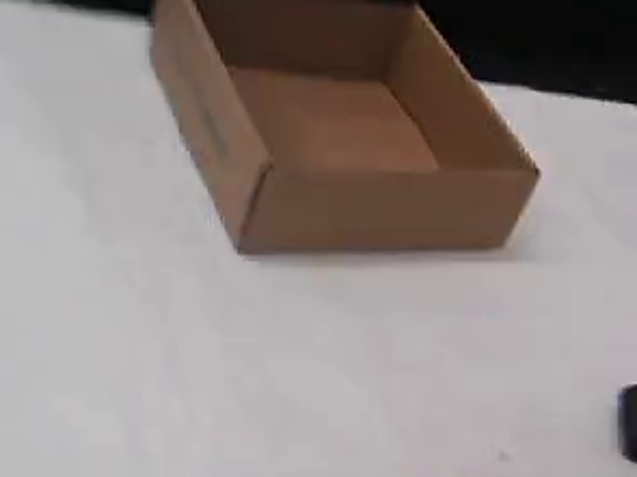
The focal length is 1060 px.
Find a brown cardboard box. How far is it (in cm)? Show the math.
Location: (340, 130)
Opposite edges: (173, 110), (493, 110)
Size in the image = 493 - 173 = 320 px
Actual size ≈ 15.7 cm
Depth = focal length · actual size / size in the image = 1060 · 15.7 / 320 = 52.0 cm
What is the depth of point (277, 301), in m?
0.443
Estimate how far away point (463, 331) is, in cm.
47.7
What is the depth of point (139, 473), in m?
0.357
